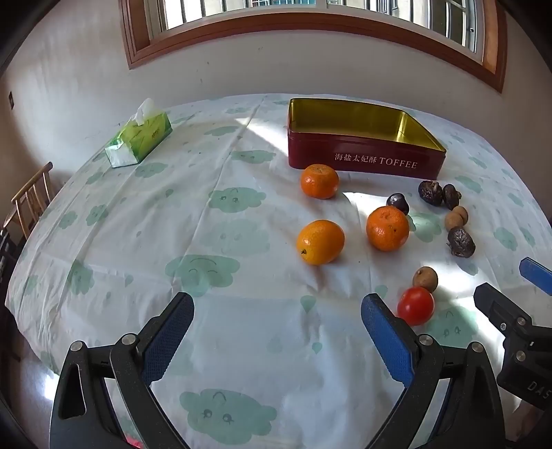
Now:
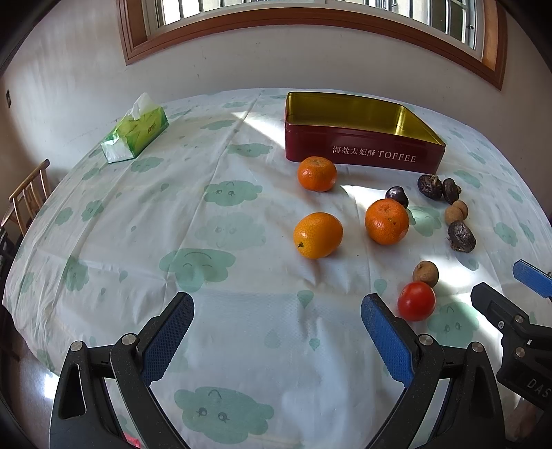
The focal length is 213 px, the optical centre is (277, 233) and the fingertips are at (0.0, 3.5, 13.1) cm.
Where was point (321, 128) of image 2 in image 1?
[323, 135]
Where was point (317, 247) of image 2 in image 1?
[319, 253]
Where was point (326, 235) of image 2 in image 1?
[328, 242]
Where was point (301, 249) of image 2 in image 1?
[303, 255]
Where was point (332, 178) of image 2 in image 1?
[334, 185]
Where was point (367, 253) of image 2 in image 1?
[368, 259]
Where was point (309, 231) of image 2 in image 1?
[312, 239]
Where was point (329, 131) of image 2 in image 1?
[332, 138]
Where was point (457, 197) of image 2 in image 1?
[457, 203]
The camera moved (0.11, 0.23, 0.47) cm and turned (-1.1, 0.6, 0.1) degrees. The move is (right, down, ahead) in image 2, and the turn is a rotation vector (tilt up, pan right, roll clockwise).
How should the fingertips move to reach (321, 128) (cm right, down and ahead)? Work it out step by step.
In image 1: (323, 135)
Lens distortion: too large to triangulate
Depth ≈ 21.8 cm
Right of the camera ≈ 5.0 cm
Down from the camera ≈ -12.0 cm
Offset = (right, down, depth) − fingertips = (5.0, -12.0, 21.8) − (0.0, 3.5, 13.1) = (5.0, -15.5, 8.7) cm
If I closed now, would that point be between the fingertips? no
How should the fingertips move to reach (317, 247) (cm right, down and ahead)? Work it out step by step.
In image 1: (319, 253)
Lens distortion: small
Corrected for the turn = (319, 253) rotated by (1.1, -0.6, -0.1) degrees = (317, 249)
Shift in y = 249 − 247 = 2 px, too small to triangulate
Depth ≈ 15.6 cm
Right of the camera = (x − centre x) × depth ÷ focal length = (317 − 277) × 15.6 ÷ 213 = 2.9 cm
Down from the camera = (y − centre y) × depth ÷ focal length = (247 − 233) × 15.6 ÷ 213 = 1.0 cm
Offset = (right, down, depth) − fingertips = (2.9, 1.0, 15.6) − (0.0, 3.5, 13.1) = (2.9, -2.5, 2.5) cm
If I closed now, would that point be between the fingertips? no
